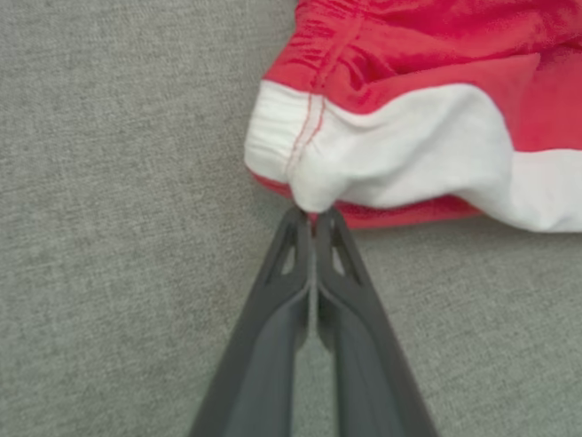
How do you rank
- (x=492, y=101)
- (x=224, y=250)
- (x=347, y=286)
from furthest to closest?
(x=224, y=250), (x=492, y=101), (x=347, y=286)

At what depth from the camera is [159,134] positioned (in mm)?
134

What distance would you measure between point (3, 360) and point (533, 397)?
15.7 centimetres

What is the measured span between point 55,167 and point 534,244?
15.9 centimetres

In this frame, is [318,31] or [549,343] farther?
[549,343]

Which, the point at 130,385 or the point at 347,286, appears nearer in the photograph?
the point at 347,286

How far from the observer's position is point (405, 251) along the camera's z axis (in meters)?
0.140

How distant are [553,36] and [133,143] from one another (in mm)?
139

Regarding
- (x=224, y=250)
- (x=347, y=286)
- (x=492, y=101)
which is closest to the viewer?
(x=347, y=286)

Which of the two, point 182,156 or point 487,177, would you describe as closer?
point 487,177

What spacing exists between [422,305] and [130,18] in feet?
0.448

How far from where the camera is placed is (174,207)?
0.129 metres

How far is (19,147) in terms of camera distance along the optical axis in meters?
0.125

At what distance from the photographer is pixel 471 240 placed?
0.479 ft

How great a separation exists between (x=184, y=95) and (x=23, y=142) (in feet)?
0.161

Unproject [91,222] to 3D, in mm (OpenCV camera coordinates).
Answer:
(-56, 1, 123)

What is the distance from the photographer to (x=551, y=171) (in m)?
0.140

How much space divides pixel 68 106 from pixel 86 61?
0.67 inches

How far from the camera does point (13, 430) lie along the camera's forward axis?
108 millimetres

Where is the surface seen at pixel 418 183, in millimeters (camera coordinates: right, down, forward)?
(31, -9, 102)

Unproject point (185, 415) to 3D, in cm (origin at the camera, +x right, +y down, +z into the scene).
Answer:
(-2.8, 5.2, 11.7)

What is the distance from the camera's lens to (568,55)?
170mm

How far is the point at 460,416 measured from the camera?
0.134m
